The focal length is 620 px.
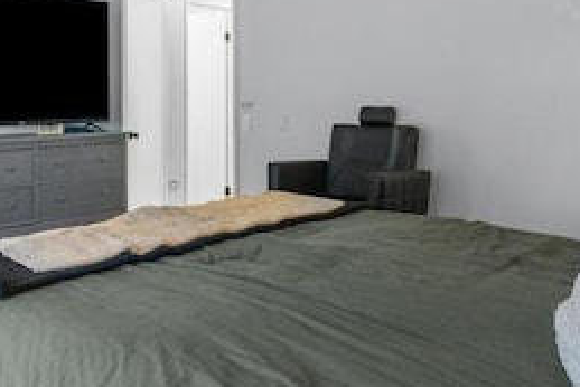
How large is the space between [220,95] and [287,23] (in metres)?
1.90

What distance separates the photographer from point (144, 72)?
171 inches

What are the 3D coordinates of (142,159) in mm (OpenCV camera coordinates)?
(-1078, -242, 4395)

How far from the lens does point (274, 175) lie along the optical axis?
344cm

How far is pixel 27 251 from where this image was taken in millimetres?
1385

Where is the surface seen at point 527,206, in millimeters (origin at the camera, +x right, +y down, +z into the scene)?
(1060, 31, 3340)

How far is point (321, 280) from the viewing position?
1480 mm

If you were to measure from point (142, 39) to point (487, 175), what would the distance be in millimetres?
2403

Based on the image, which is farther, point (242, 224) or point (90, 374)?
point (242, 224)

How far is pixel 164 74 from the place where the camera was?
4.56m

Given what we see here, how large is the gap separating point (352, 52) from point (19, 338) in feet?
9.79

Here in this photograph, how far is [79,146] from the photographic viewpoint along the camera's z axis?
12.7ft

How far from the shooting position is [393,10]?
140 inches

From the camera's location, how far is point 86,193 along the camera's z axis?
398 cm

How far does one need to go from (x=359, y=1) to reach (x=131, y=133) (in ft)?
5.74

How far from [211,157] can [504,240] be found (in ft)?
12.6

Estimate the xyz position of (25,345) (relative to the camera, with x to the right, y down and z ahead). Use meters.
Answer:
(-0.47, 0.27, 1.08)

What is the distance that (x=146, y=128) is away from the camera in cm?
441

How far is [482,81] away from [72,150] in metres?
2.39

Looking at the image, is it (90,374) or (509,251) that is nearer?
(90,374)
